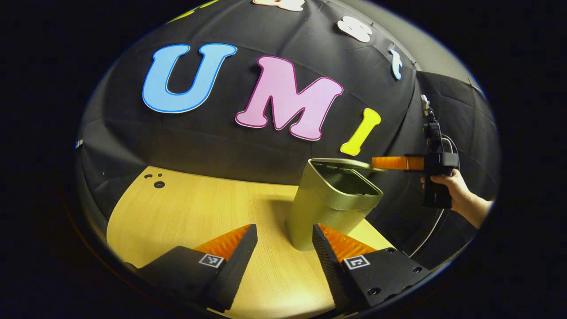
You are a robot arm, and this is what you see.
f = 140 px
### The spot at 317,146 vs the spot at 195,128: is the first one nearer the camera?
no

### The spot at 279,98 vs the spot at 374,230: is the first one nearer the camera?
yes

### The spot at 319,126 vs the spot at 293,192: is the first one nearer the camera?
yes

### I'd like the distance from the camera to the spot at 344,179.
about 19 inches

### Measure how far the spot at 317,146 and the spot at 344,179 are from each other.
about 8 inches

